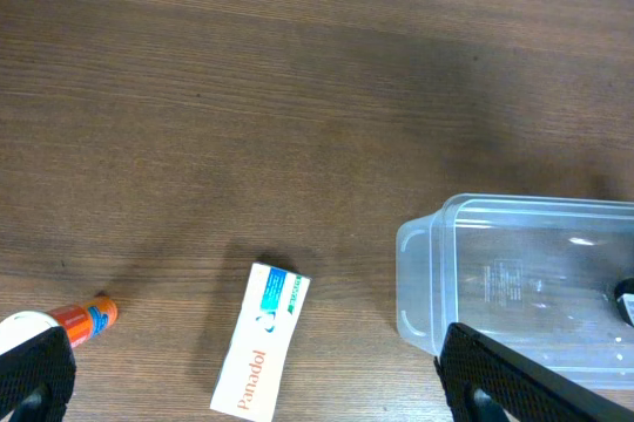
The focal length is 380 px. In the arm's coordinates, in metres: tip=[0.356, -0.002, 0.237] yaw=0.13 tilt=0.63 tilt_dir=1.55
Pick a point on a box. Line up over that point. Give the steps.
Box: at (244, 396)
Going straight down, the gripper lands at: (228, 295)
Error right in the image ≈ 0.014 m
Error up in the image ≈ -0.077 m
Image right, in the arm's axes = (cos(yaw), sin(yaw)) = (cos(0.13), sin(0.13)) = (0.992, 0.130)
Image up, in the arm's axes = (-sin(yaw), cos(yaw)) = (-0.130, 0.992)
Move = error right × image right + error up × image up = 0.014 × (0.992, 0.130) + (-0.077) × (-0.130, 0.992) = (0.024, -0.075) m
New position = tip + move = (0.356, -0.002) + (0.024, -0.075) = (0.380, -0.077) m
Length of the move = √(0.024² + (-0.075)²) = 0.079 m
Already lined up (within 0.02 m)? 0.079 ≥ 0.02, so no
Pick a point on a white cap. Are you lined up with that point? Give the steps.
White cap: at (28, 322)
Going straight down, the gripper lands at: (228, 295)
Error right in the image ≈ -0.104 m
Error up in the image ≈ -0.008 m
Image right, in the arm's axes = (cos(yaw), sin(yaw)) = (cos(0.13), sin(0.13)) = (0.992, 0.130)
Image up, in the arm's axes = (-sin(yaw), cos(yaw)) = (-0.130, 0.992)
Move = error right × image right + error up × image up = -0.104 × (0.992, 0.130) + (-0.008) × (-0.130, 0.992) = (-0.102, -0.021) m
New position = tip + move = (0.356, -0.002) + (-0.102, -0.021) = (0.254, -0.023) m
Length of the move = √((-0.102)² + (-0.021)²) = 0.104 m
Lined up (within 0.02 m)? 0.104 ≥ 0.02, so no
